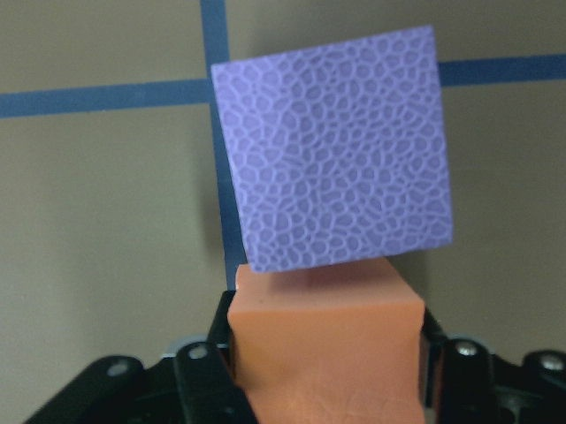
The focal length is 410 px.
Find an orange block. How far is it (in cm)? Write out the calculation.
Position in the image: (327, 335)
Endpoints: (234, 341), (418, 341)
Size in pixels = 418 − 234 = 184 px
Real size ≈ 5.6 cm
Distance from the camera = focal length × real size ÷ size in pixels = 410 × 5.6 ÷ 184 = 12.5 cm
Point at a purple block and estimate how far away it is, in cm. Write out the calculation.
Position in the image: (332, 127)
Endpoints: (321, 45), (359, 258)
Size in pixels = √((359 − 321)² + (258 − 45)²) = 216 px
Real size ≈ 5.9 cm
Distance from the camera = focal length × real size ÷ size in pixels = 410 × 5.9 ÷ 216 = 11.2 cm
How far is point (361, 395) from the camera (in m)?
0.129
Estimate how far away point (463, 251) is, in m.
0.184
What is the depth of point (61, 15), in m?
0.166
